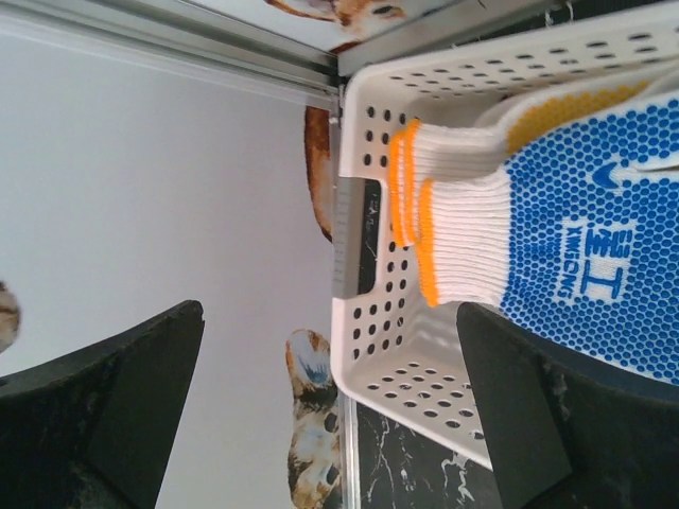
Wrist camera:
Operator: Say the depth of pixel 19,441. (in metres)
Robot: 0.064 m
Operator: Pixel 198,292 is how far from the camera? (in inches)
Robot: 13.7 in
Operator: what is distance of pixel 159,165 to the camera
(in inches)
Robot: 12.6 in
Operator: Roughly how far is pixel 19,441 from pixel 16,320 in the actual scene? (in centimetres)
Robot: 24.6 cm
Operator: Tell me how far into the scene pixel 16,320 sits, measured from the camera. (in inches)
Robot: 10.2 in
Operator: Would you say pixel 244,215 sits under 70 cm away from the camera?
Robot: yes
